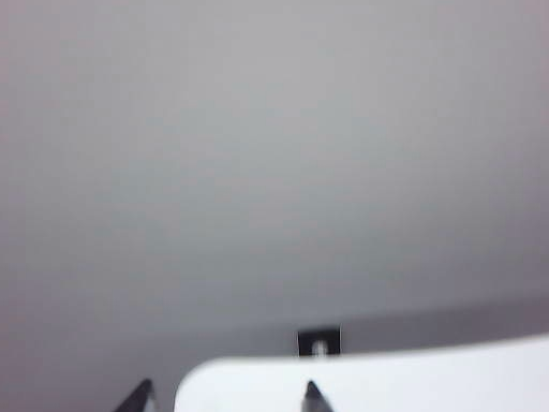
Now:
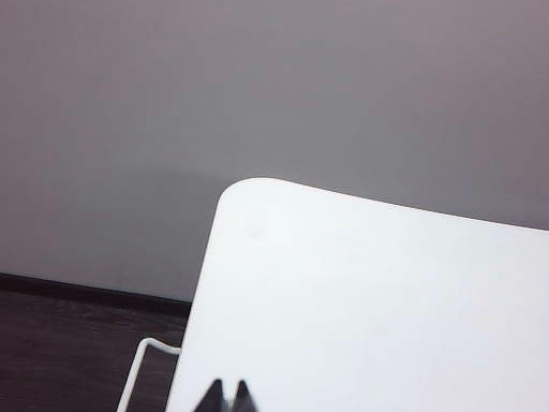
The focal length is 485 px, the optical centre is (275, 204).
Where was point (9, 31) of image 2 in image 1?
out of view
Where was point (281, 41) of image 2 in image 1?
[211, 213]
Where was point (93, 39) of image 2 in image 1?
[48, 250]
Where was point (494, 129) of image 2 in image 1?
[414, 236]
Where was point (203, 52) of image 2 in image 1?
[146, 237]
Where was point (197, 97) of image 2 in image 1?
[151, 273]
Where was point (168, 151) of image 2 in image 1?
[137, 324]
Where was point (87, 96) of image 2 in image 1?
[52, 296]
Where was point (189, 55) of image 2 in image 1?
[135, 242]
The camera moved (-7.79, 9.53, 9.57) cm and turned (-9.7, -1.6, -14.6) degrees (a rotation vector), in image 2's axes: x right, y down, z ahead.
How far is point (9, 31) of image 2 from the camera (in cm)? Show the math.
Match in image 1: out of view, so can't triangulate
Depth ~ 77.7 cm
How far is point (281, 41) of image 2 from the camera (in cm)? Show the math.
Match in image 1: (211, 213)
Lens distortion: small
Corrected for the turn = (211, 213) rotated by (9.7, 1.6, 14.6) degrees = (234, 116)
Disparity in y = 116 - 41 = 75 px
Pixels from centre = 116 - 204 = -88 px
Depth = (focal length * move down - pixels from centre * move ahead) / disparity = (485 * 9.53 - (-88) * 9.57) / 75 = (4622.05 - (-842.16)) / 75 = 5464.21 / 75 = 72.9 cm
